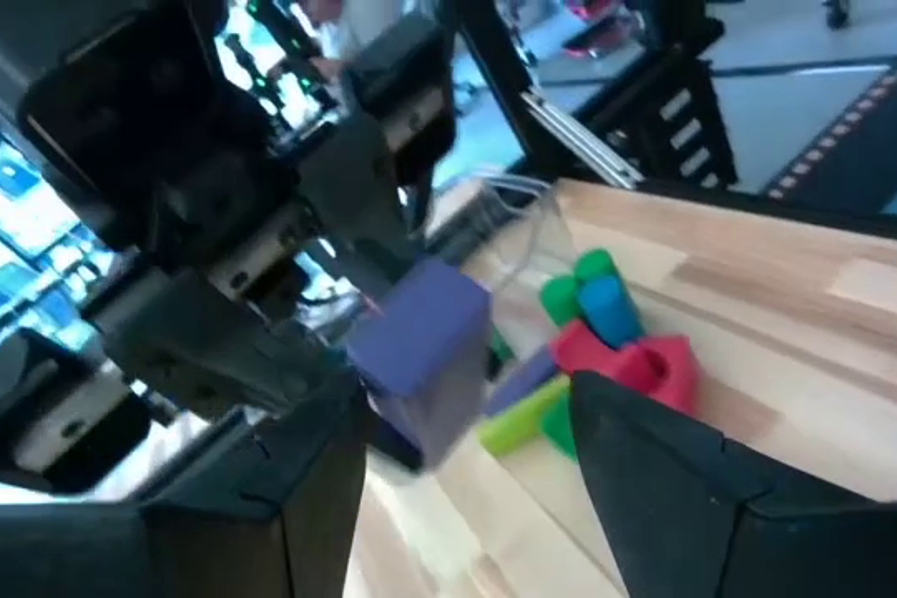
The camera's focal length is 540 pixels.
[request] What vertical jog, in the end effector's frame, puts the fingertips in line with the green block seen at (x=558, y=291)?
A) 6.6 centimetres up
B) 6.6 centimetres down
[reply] B
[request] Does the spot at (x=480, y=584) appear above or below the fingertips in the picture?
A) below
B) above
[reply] A
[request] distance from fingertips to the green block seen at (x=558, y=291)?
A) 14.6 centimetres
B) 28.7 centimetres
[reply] B
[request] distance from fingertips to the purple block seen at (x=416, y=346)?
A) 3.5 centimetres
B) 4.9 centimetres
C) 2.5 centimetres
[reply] A
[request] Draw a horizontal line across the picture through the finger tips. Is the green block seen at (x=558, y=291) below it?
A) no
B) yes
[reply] A
